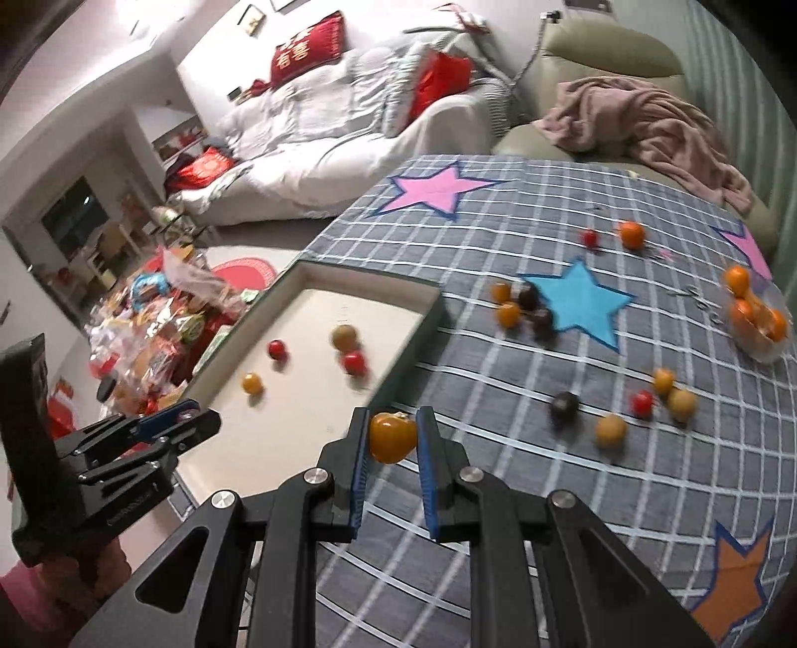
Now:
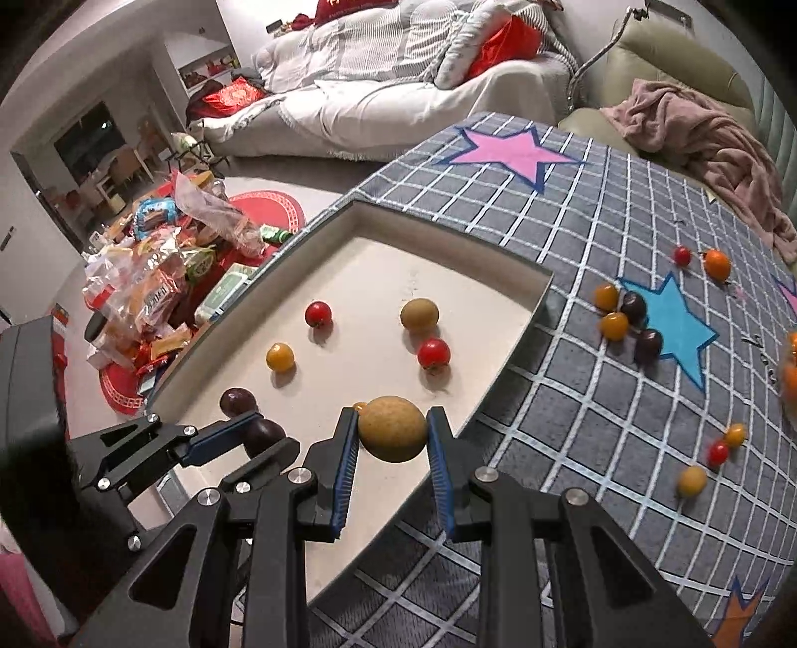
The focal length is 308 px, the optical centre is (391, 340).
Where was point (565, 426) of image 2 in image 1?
[463, 401]
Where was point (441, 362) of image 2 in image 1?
[359, 368]
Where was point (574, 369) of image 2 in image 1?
[472, 355]
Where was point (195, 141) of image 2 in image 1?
[175, 215]
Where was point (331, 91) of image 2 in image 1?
[293, 154]
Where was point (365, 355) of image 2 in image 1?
[310, 373]
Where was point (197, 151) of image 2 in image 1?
[179, 224]
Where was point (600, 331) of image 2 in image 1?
[497, 321]
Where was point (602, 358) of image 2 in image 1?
[499, 342]
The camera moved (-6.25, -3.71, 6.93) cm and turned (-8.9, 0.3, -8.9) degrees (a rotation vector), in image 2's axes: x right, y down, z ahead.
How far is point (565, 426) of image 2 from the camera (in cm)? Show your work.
Same point in image 1: (463, 401)
Lens distortion: too large to triangulate
Depth ≈ 17.2 cm
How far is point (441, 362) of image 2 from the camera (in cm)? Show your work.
Same point in image 1: (359, 368)
Lens distortion: small
With the camera's turn undone = (359, 368) rotated by (8.9, -0.3, 8.9) degrees = (357, 315)
Disparity in x = 357 − 441 = -84 px
Pixels from centre = 357 − 391 = -34 px
Depth = (focal length × move right − pixels from centre × move ahead) ÷ disparity = (308 × (-6.25) − (-34) × 6.93) ÷ (-84) = (-1925 − (-235.62)) ÷ (-84) = -1689.38 ÷ (-84) = 20.1 cm
